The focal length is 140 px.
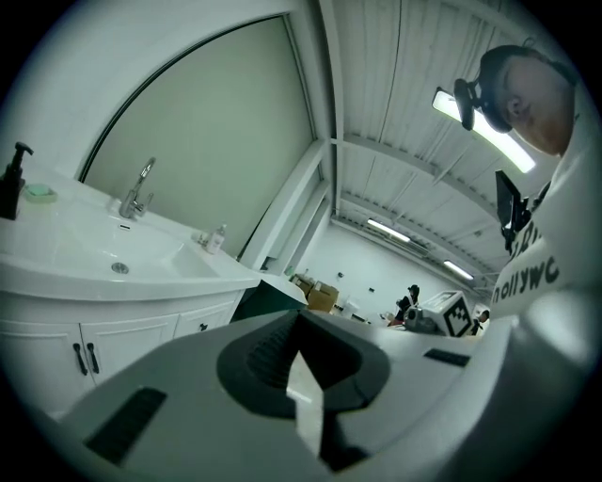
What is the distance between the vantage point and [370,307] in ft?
12.565

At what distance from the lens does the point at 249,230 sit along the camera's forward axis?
5.268 feet

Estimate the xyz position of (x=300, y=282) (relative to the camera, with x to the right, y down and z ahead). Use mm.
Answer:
(9, 957, 3192)

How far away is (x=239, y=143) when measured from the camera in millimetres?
927

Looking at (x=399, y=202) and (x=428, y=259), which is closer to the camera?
(x=399, y=202)

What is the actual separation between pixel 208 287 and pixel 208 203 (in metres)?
0.844

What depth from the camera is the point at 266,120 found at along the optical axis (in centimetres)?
100.0

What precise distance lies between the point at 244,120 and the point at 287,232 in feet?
6.100

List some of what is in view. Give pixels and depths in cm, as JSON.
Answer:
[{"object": "top drawer", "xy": [203, 324], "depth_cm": 47.0}]

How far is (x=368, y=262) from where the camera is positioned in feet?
13.466

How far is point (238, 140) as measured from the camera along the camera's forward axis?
0.905 m

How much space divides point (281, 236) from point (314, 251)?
2.203 m

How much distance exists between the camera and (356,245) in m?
4.270

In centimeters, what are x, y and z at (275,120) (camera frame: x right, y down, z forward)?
(-23.3, -113.6, 107.6)

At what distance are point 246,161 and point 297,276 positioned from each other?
2.691m

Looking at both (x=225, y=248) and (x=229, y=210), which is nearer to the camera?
(x=229, y=210)

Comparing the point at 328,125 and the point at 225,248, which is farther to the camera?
the point at 328,125

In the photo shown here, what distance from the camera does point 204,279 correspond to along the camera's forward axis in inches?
14.60
